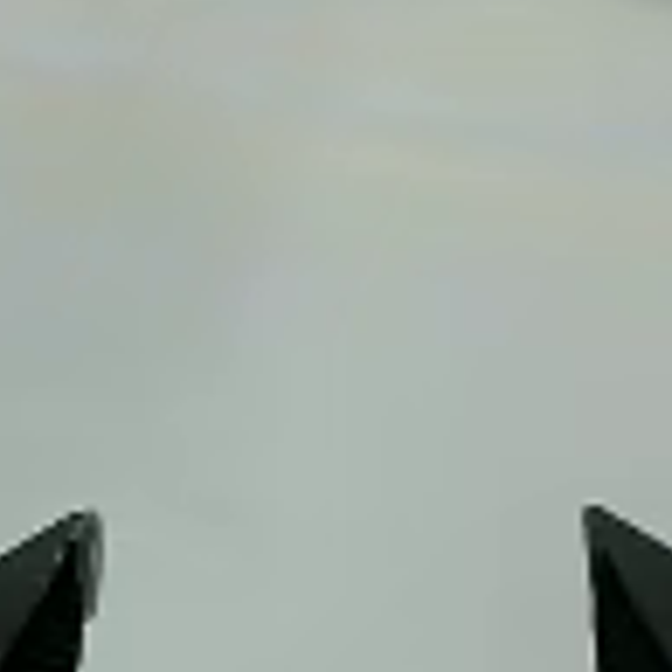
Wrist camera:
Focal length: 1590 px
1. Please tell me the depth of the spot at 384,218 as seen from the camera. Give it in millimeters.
Around 338 millimeters
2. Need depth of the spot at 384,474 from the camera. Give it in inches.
Around 13.6 inches
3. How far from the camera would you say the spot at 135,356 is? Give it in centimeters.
Around 35.8 centimeters
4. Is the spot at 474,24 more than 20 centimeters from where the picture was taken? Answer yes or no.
Yes
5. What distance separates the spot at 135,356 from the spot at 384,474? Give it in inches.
Around 2.5 inches
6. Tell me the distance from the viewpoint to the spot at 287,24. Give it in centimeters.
Around 33.9 centimeters
